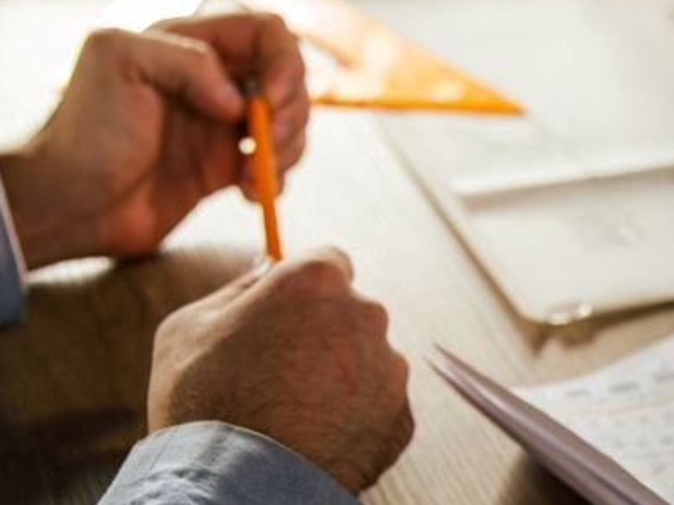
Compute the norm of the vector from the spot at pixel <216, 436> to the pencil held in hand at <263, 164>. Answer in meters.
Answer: 0.194 meters
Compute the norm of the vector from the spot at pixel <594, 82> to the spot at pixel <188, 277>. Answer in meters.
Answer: 0.249 meters
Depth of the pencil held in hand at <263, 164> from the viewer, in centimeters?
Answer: 103.3 centimeters
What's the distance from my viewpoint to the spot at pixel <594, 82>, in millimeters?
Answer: 1170 millimeters
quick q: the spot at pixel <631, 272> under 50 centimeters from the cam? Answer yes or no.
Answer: No
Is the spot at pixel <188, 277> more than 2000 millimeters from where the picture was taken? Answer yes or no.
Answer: No
